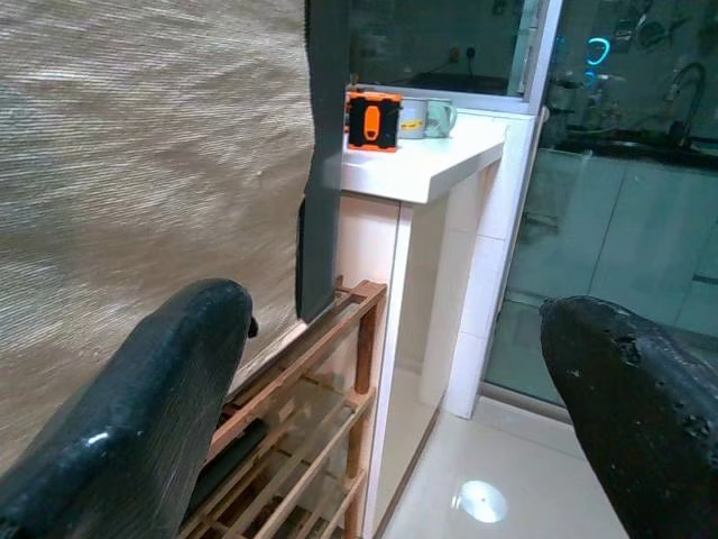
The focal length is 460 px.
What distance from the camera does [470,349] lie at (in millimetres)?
1113

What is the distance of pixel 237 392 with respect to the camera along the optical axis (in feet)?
1.309

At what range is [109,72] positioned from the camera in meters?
0.216

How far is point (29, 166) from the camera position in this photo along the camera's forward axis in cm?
19.5

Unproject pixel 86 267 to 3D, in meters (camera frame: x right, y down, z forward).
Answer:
(-0.139, 0.001, 0.229)

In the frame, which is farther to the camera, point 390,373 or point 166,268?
point 390,373

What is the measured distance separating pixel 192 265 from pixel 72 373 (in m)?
0.091

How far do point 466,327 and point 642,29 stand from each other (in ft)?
2.537

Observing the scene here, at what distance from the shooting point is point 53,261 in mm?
214

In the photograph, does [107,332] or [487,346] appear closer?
[107,332]

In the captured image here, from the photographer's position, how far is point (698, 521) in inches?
2.37

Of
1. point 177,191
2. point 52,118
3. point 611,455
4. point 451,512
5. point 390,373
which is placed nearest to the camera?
point 611,455

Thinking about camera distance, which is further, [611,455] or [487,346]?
[487,346]

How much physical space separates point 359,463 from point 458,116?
2.397ft

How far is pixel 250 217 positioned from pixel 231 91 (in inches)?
3.60

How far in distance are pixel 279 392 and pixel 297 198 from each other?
18.7 cm

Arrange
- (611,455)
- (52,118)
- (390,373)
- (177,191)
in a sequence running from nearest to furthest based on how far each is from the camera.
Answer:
(611,455) < (52,118) < (177,191) < (390,373)

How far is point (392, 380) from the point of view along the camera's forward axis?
740 millimetres

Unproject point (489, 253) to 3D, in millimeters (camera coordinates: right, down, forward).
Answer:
(296, -29, 1033)

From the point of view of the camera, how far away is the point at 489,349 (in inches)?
47.11

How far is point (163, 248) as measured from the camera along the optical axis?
0.883 feet

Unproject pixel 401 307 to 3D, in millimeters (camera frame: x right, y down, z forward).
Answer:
(62, 62, 681)

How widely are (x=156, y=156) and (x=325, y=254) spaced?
0.265 m
